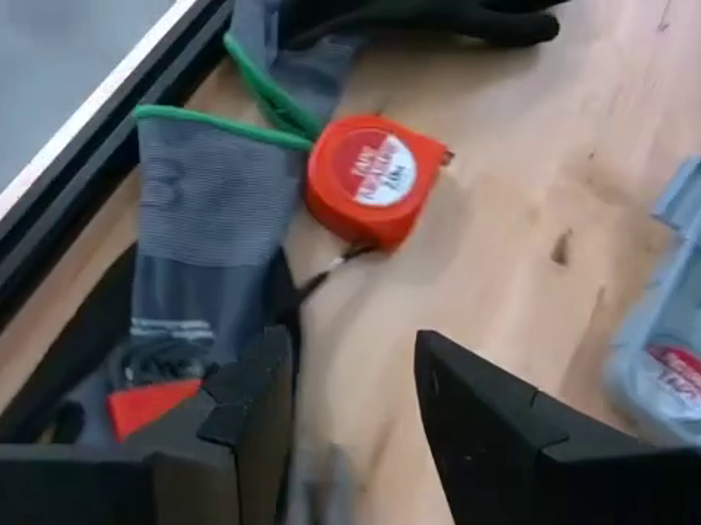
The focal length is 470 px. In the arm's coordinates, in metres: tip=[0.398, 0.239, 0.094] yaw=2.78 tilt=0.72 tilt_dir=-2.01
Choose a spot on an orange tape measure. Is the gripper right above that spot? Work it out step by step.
Orange tape measure: pixel (376, 178)
Going straight down, the gripper lands at: (323, 397)
Error right in the image ≈ 0.023 m
Error up in the image ≈ 0.095 m
Image right, in the arm's axes = (cos(yaw), sin(yaw)) = (cos(2.78), sin(2.78)) = (-0.935, 0.354)
Image up, in the arm's axes = (-sin(yaw), cos(yaw)) = (-0.354, -0.935)
Move = error right × image right + error up × image up = 0.023 × (-0.935, 0.354) + 0.095 × (-0.354, -0.935) = (-0.055, -0.081) m
Goal = tip + move = (0.398, 0.239) + (-0.055, -0.081) = (0.343, 0.158) m
Length of the move = √((-0.055)² + (-0.081)²) = 0.098 m
Lined up (within 0.02 m)? 0.098 ≥ 0.02, so no
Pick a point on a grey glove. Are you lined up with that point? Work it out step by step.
Grey glove: pixel (202, 204)
Going straight down, the gripper lands at: (323, 397)
Error right in the image ≈ -0.054 m
Error up in the image ≈ 0.078 m
Image right, in the arm's axes = (cos(yaw), sin(yaw)) = (cos(2.78), sin(2.78)) = (-0.935, 0.354)
Image up, in the arm's axes = (-sin(yaw), cos(yaw)) = (-0.354, -0.935)
Move = error right × image right + error up × image up = -0.054 × (-0.935, 0.354) + 0.078 × (-0.354, -0.935) = (0.023, -0.092) m
Goal = tip + move = (0.398, 0.239) + (0.023, -0.092) = (0.421, 0.147) m
Length of the move = √(0.023² + (-0.092)²) = 0.095 m
Lined up (within 0.02 m)? 0.095 ≥ 0.02, so no
